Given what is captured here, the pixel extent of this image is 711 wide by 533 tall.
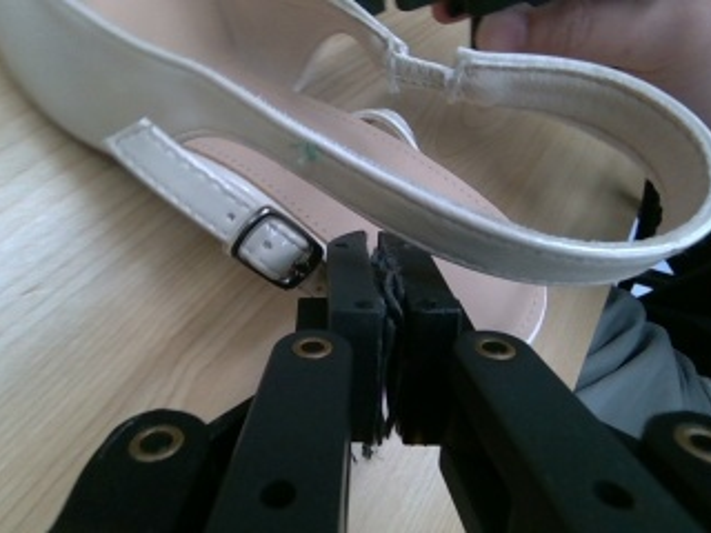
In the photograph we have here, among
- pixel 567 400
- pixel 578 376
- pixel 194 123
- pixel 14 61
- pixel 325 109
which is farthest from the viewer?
pixel 578 376

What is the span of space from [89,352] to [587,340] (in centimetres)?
23.1

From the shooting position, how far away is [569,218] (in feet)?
0.919

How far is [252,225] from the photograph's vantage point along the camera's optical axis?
10.7 centimetres

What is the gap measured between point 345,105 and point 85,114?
10.9 cm

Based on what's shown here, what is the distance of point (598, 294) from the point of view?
27.4 centimetres

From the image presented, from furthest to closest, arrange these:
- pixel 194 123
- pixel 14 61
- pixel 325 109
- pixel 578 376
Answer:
1. pixel 578 376
2. pixel 325 109
3. pixel 14 61
4. pixel 194 123

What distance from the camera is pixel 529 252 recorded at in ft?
0.285

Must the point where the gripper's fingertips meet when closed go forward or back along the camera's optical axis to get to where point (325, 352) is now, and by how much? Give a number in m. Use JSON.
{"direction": "back", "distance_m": 0.041}

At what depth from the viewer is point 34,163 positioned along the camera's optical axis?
133 mm

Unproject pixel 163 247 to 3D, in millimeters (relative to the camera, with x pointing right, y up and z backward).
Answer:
(-60, 6, -147)

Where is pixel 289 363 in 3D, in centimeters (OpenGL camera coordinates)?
(-1.0, -1.4, -7.0)

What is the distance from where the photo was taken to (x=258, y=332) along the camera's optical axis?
0.515 feet

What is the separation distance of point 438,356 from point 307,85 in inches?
5.93

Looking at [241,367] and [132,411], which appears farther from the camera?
[241,367]

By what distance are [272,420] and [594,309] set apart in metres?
0.250

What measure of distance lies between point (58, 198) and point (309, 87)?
0.358ft

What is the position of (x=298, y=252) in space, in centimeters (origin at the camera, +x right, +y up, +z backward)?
(-1.3, 0.3, -10.9)

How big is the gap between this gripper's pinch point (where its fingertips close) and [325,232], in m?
0.055

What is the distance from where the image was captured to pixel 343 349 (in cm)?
7.3

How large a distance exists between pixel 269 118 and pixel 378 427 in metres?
0.061

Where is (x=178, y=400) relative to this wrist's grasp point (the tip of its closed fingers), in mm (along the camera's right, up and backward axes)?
(-54, -32, -23)

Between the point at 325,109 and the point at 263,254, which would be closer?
the point at 263,254

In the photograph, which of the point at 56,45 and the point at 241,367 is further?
the point at 241,367

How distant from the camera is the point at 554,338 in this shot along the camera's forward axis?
24.1 centimetres

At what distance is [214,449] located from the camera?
0.058 meters

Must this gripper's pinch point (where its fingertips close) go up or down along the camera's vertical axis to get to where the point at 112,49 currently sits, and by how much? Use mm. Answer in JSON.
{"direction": "up", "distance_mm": 54}
